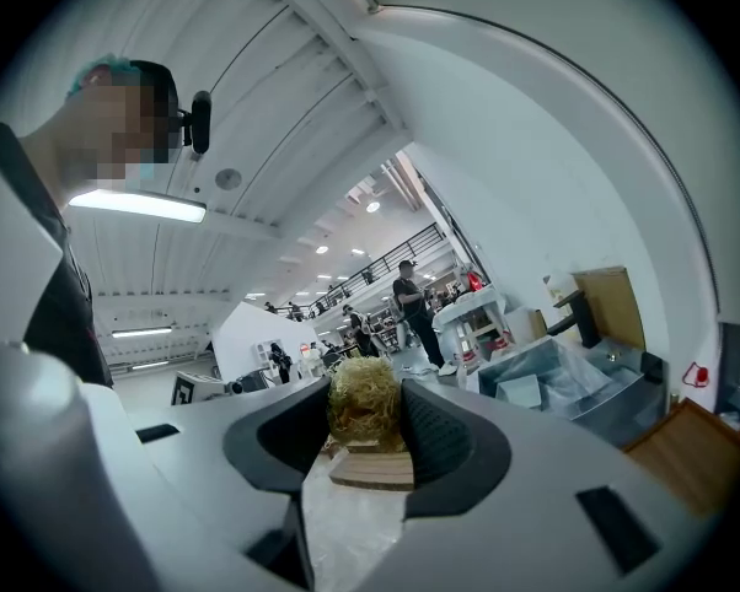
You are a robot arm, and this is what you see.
What is the depth value of the spot at pixel [232, 226], in meters? Reply in plain English.
The camera sees the spot at pixel [232, 226] at a depth of 1.71 metres.

The straw-coloured scrubber @ [364, 398] further away than the spot at pixel [464, 307]?
No.

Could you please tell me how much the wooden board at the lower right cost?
Sorry, the photo can't tell us its price.

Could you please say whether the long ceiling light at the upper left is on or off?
It is on.

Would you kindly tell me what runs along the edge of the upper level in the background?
A dark railing.

How far would I have to move to get from the spot at pixel [381, 222] to the straw-coloured scrubber @ [364, 398] in a straight line, in meters? Reply in plain English.
The estimated distance from the straw-coloured scrubber @ [364, 398] to the spot at pixel [381, 222] is 6.60 metres.

Looking at this photo, would you say the spot at pixel [535, 308] is nearer to the camera than the spot at pixel [432, 162]?
Yes.

